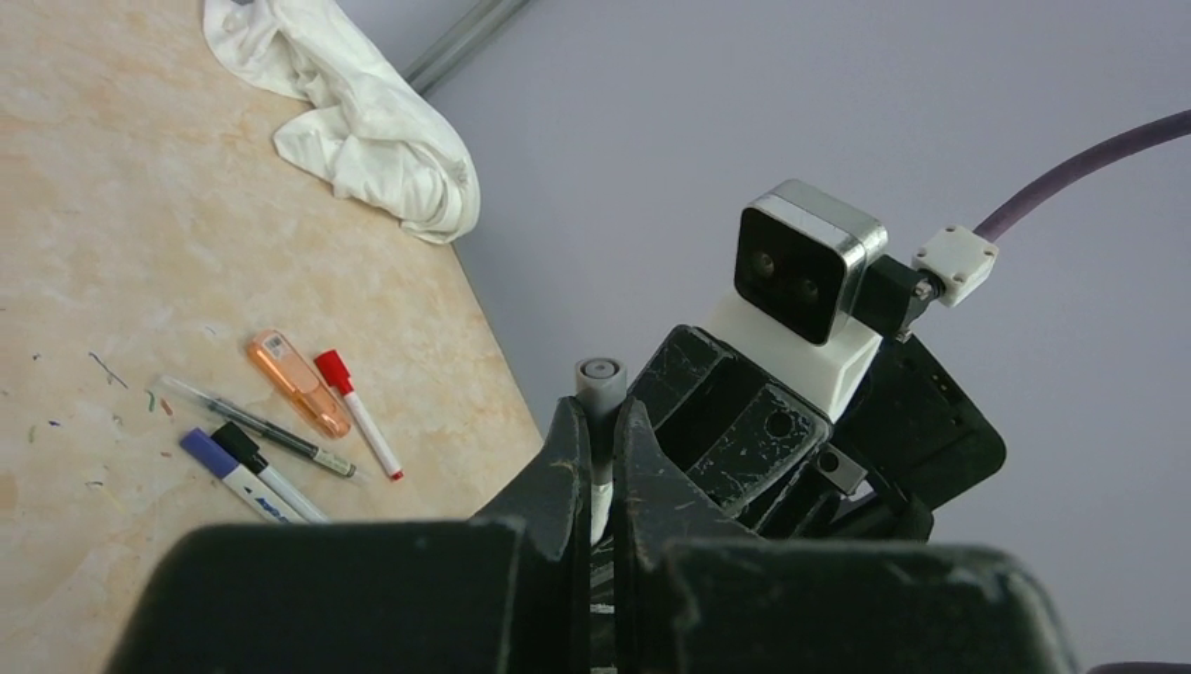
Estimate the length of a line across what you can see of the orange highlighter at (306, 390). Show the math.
Physical size ~ 8.6 cm
Endpoints: (255, 336), (347, 433)
Apparent size = sqrt((347 - 255)**2 + (433 - 336)**2) = 134 px
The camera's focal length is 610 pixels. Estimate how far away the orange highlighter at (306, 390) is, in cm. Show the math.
Distance from the camera = focal length * physical size / apparent size = 610 * 8.6 / 134 = 39.1 cm
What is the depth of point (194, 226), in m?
0.402
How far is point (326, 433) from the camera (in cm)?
40.8
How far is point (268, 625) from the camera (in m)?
0.032
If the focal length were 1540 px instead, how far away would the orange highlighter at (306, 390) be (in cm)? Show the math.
Distance from the camera = focal length * physical size / apparent size = 1540 * 8.6 / 134 = 98.8 cm
